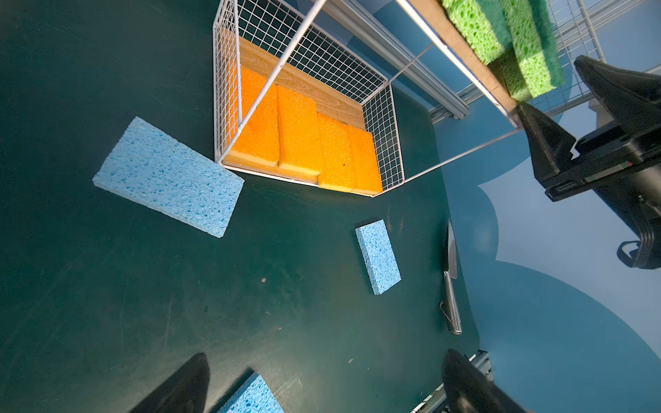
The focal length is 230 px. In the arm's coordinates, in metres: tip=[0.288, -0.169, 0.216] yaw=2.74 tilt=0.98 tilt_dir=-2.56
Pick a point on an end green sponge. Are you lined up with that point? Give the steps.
End green sponge: at (529, 64)
Spot straight below the gripper: (205, 317)
Offset right in the image ≈ 0.151 m
Offset up in the image ≈ 0.186 m
Image right, in the arm's axes = (cos(yaw), sin(yaw)) = (cos(2.74), sin(2.74)) = (-0.920, 0.391)
Image up, in the arm's axes = (-sin(yaw), cos(yaw)) = (-0.391, -0.920)
Move = offset right × image right + offset up × image up = 0.151 × (-0.920, 0.391) + 0.186 × (-0.391, -0.920) = (-0.212, -0.112) m
New position = tip + move = (0.288, -0.169) + (-0.212, -0.112) = (0.076, -0.281) m
Length of the move = √((-0.212)² + (-0.112)²) = 0.240 m
Lined up (within 0.02 m)? 0.240 ≥ 0.02, so no
